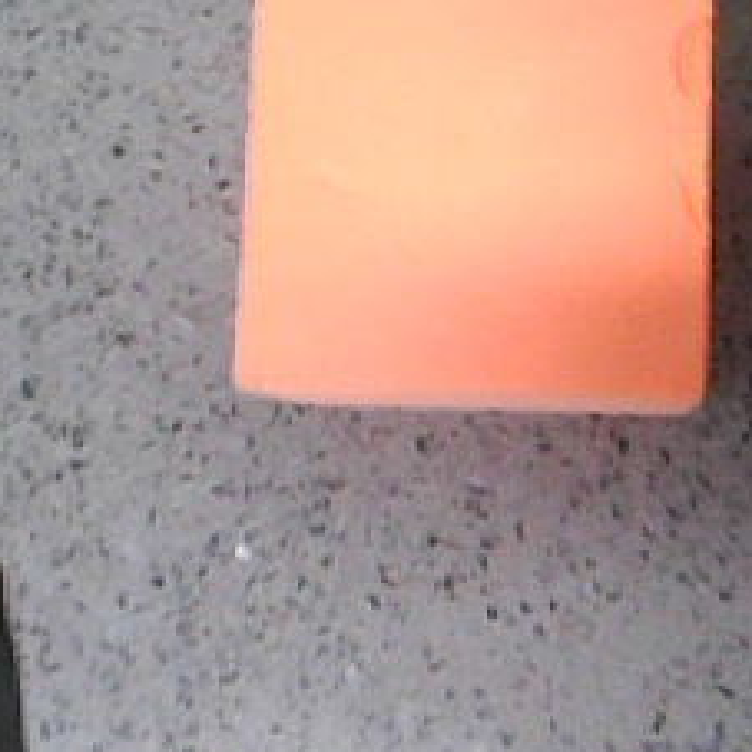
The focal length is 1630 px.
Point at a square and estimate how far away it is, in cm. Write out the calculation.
Pixel: (478, 177)
Opposite edges: (246, 168), (710, 182)
Size in the image = √((710 − 246)² + (182 − 168)²) = 464 px
Physical size ≈ 6.0 cm
Distance = focal length × physical size ÷ size in the image = 1630 × 6.0 ÷ 464 = 21.1 cm
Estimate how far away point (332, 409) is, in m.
0.267
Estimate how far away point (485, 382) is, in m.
0.207
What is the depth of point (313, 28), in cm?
21.4
